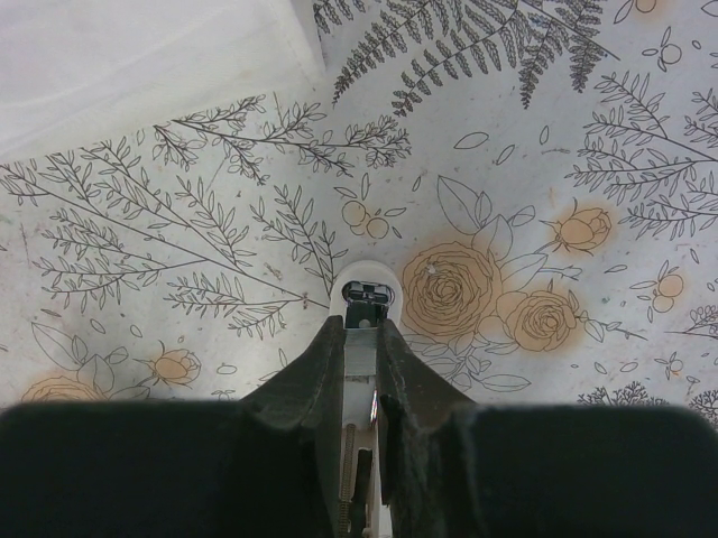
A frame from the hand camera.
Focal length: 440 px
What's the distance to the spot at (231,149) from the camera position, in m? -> 0.157
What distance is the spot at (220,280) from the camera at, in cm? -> 17.1
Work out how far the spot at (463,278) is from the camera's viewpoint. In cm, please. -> 17.2
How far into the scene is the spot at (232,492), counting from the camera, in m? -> 0.035
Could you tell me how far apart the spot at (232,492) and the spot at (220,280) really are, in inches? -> 5.7
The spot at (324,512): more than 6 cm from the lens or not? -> yes
